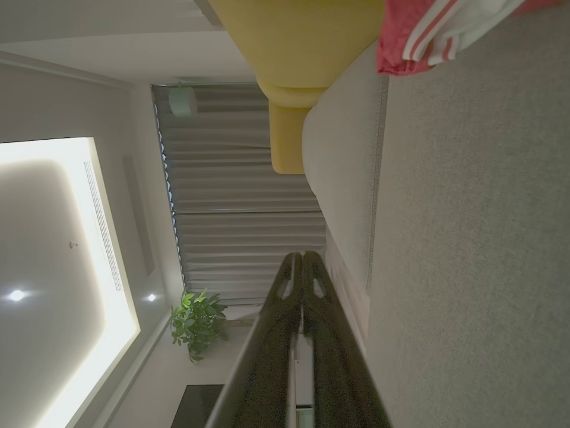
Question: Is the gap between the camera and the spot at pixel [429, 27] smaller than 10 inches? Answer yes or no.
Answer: yes

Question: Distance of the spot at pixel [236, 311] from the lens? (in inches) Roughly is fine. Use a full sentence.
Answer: The estimated depth of the spot at pixel [236, 311] from the camera is 158 inches.

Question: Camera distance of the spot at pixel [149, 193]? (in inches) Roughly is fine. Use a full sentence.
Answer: The spot at pixel [149, 193] has a depth from the camera of 149 inches.

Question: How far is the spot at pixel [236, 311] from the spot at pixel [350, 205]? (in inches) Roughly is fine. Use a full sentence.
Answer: In the real scene, the spot at pixel [236, 311] and the spot at pixel [350, 205] are separated by 146 inches, point to point.

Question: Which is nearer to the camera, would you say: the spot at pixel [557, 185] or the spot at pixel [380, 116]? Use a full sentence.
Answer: In this photo, of the spot at pixel [557, 185] and the spot at pixel [380, 116], the one closer to the camera is the spot at pixel [557, 185].

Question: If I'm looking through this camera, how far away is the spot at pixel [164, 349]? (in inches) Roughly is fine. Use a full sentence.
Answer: From the lens, the spot at pixel [164, 349] is about 137 inches away.

